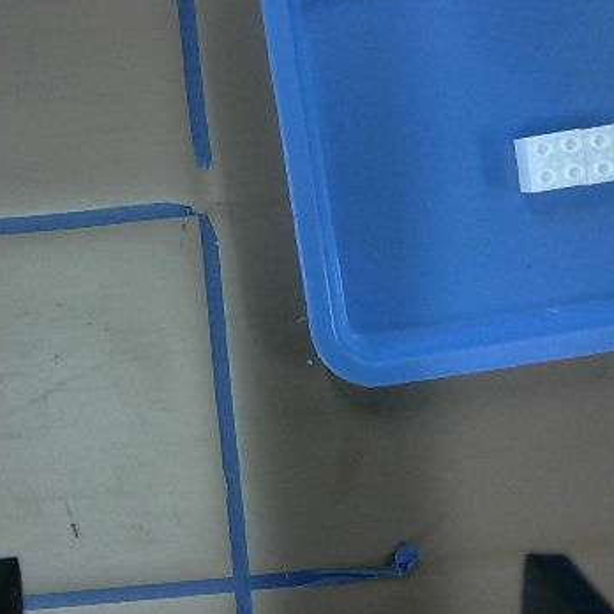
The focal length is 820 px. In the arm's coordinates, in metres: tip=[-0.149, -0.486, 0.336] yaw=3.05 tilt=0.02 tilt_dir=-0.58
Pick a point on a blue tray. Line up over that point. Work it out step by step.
Blue tray: pixel (445, 29)
Where the gripper would land: (243, 310)
Gap right in the picture ≈ 0.120 m
Gap up in the picture ≈ 0.169 m
Picture right, in the arm's axes = (cos(yaw), sin(yaw)) = (cos(3.05), sin(3.05)) = (-0.996, 0.091)
Picture up, in the arm's axes = (-sin(yaw), cos(yaw)) = (-0.091, -0.996)
Move = gap right · picture right + gap up · picture up = 0.120 · (-0.996, 0.091) + 0.169 · (-0.091, -0.996) = (-0.135, -0.157) m
Target = tip + move = (-0.149, -0.486) + (-0.135, -0.157) = (-0.284, -0.643) m
Length of the move = √((-0.135)² + (-0.157)²) = 0.207 m
Lined up to begin with (within 0.02 m)? 0.207 ≥ 0.02, so no
